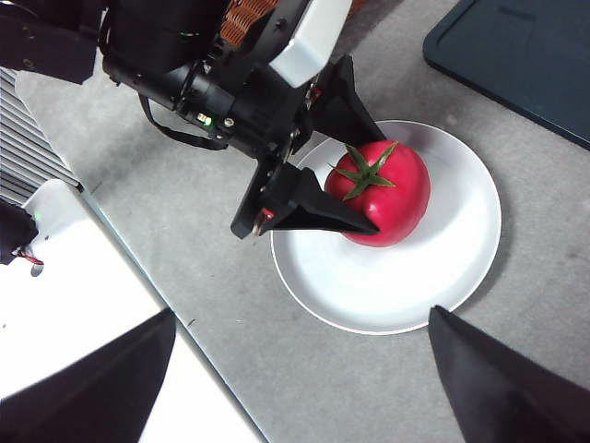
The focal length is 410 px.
> Pick the one farther from the gripper's fingertips: the plate @ [365, 290] or the dark green spiky calyx @ [367, 177]? Format: JSON
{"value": "plate"}
> Tell me: right or left, which direction moves the gripper toward the black tray @ [521, 51]? Format: JSON
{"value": "right"}
> After the gripper moves 20 in in its pointing direction, are the fingertips beyond the point level with the black tray @ [521, 51]? Format: JSON
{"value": true}
> As seen in this image, should the gripper go down or up to line up with the black tray @ [521, 51]? Format: JSON
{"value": "up"}
